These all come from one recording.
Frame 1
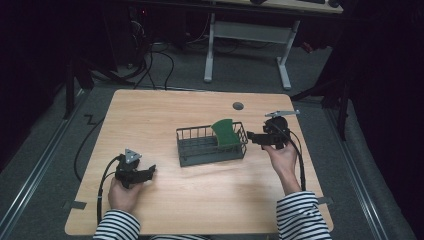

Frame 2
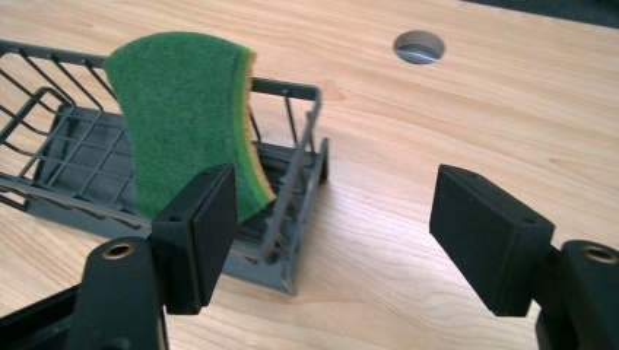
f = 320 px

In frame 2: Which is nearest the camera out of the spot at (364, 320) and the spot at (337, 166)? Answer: The spot at (364, 320).
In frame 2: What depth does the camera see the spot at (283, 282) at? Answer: 0.195 metres.
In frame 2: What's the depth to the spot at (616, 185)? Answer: 0.232 metres.
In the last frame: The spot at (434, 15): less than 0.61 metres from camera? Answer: Yes.
